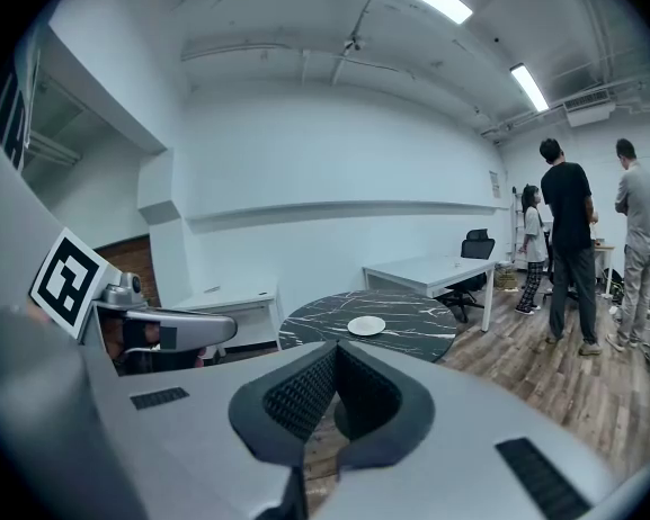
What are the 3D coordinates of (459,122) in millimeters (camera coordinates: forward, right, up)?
(2091, 2495, 2633)

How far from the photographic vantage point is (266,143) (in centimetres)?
148.6

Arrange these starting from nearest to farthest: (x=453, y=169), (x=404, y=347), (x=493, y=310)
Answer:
(x=404, y=347) → (x=493, y=310) → (x=453, y=169)

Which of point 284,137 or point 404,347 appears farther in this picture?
point 284,137

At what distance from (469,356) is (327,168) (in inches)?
88.27

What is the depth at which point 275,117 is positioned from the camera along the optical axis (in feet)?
4.834

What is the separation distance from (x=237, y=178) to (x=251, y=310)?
121.9cm

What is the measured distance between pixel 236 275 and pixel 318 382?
1760mm

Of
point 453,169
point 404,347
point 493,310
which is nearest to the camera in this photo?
point 404,347

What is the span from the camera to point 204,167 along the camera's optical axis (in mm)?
1375

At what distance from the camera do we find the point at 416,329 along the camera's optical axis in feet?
1.894

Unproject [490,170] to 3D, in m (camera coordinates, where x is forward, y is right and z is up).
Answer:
(2.349, 3.431, 1.874)

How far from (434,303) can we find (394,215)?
149.2cm

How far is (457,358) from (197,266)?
8.278ft

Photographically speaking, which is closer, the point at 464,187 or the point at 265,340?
the point at 265,340

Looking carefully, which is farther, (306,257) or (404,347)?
(306,257)

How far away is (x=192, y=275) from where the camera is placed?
56.28 inches

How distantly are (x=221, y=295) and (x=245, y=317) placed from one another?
1.828 feet

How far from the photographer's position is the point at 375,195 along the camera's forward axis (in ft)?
5.868

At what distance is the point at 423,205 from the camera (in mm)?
2080

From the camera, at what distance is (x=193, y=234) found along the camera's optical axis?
1.463 m

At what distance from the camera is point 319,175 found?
1633 millimetres

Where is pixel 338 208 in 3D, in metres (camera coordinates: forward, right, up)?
(1.799, 0.143, 0.559)
